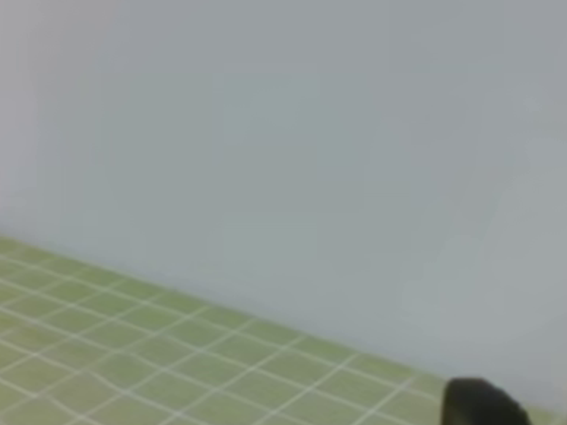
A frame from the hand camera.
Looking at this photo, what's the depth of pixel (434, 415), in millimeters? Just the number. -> 557
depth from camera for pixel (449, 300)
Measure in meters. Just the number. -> 0.603
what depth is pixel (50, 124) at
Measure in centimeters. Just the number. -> 79.6
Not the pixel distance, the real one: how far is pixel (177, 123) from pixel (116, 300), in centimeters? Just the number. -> 15.4
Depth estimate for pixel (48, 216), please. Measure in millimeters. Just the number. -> 831
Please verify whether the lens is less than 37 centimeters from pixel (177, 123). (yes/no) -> No.
